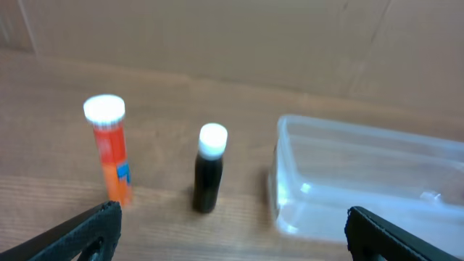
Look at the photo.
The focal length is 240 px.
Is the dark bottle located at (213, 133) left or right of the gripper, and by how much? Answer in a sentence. To line the gripper up with the dark bottle, it needs to move 0.8 in to the left.
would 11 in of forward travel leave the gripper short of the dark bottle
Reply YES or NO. NO
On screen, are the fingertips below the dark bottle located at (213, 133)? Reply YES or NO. YES.
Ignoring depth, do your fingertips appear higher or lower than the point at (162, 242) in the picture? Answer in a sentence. The fingertips are higher in the picture.
